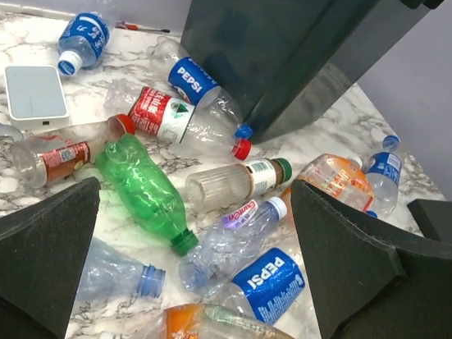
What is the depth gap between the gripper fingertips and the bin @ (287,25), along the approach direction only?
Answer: 30.7 centimeters
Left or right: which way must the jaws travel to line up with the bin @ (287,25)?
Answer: right
